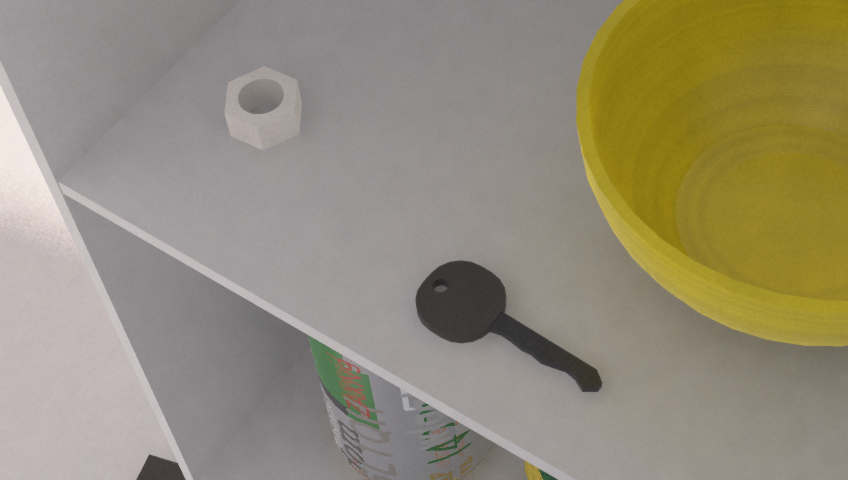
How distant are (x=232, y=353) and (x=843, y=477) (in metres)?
0.259

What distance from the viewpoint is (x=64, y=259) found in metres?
0.853

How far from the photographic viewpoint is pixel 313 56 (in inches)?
16.25

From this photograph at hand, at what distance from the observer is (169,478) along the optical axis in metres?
0.744

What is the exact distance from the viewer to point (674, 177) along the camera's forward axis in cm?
37.0

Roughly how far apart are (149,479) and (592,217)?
43.6 centimetres

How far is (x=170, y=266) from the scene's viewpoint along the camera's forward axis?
0.461 meters

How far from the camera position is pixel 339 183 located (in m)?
0.385

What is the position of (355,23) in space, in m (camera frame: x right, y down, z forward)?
(-0.020, -0.063, 0.419)

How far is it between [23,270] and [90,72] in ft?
1.622

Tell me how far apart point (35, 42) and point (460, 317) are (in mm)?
127

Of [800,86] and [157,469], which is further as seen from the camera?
[157,469]

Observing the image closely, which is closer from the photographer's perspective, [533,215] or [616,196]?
[616,196]

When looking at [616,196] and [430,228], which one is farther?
[430,228]

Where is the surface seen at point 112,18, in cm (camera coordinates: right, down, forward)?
(-8.3, -5.9, 38.1)

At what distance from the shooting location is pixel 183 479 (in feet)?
2.438

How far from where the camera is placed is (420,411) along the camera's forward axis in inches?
19.07
